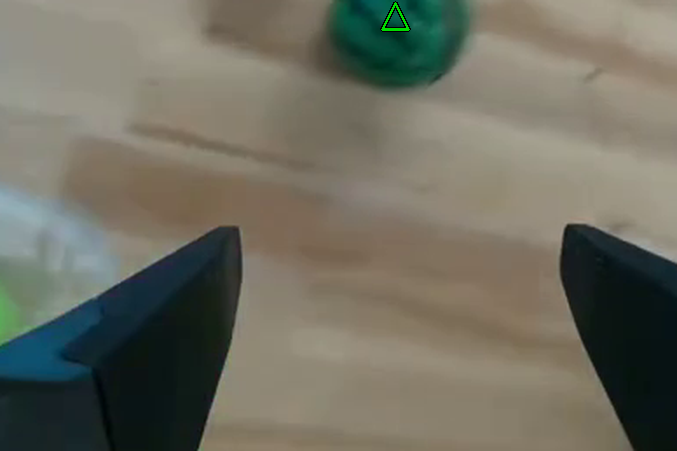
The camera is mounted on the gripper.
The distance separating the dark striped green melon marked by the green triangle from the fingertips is 6.1 inches.
